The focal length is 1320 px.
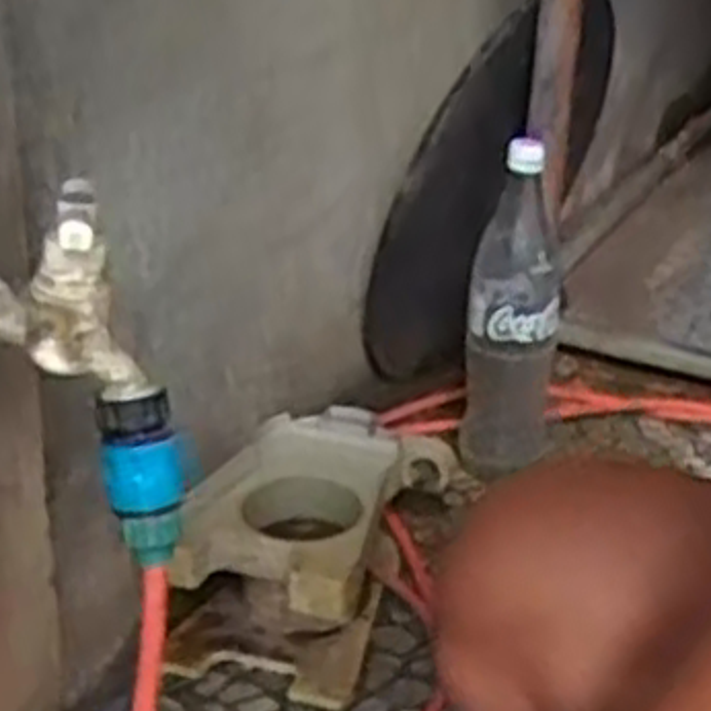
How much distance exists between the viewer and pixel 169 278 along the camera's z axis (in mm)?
984

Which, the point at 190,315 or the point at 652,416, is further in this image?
the point at 652,416

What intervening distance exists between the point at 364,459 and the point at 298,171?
0.821 feet

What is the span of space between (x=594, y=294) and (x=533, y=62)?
442 millimetres

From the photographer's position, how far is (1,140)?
699 millimetres

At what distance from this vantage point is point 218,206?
1.027m

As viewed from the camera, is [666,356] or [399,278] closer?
[399,278]

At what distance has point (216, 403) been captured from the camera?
1.066 meters

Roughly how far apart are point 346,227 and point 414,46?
0.213 m

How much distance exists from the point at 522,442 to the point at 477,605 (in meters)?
0.748

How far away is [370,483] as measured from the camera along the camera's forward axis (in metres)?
1.105

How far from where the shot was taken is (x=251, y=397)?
1.103 meters

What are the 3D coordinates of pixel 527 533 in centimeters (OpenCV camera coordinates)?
(6.8, 7.1, 52.3)

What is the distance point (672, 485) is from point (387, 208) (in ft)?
2.510

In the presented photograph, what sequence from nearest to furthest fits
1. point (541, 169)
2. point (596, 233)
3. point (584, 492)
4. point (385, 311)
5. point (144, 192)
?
point (584, 492) < point (144, 192) < point (541, 169) < point (385, 311) < point (596, 233)

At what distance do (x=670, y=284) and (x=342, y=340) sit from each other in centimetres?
61.6

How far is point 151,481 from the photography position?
1.908ft

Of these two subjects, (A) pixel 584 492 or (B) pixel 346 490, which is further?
(B) pixel 346 490

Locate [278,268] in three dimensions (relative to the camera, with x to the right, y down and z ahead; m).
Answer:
(-0.064, -0.074, 1.130)

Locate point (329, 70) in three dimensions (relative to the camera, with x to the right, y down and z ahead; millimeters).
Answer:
(-21, -244, 1148)

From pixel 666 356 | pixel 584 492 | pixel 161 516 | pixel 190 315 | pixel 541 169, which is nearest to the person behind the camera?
pixel 584 492

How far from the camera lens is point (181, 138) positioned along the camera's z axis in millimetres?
946

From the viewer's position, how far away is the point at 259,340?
3.651 ft
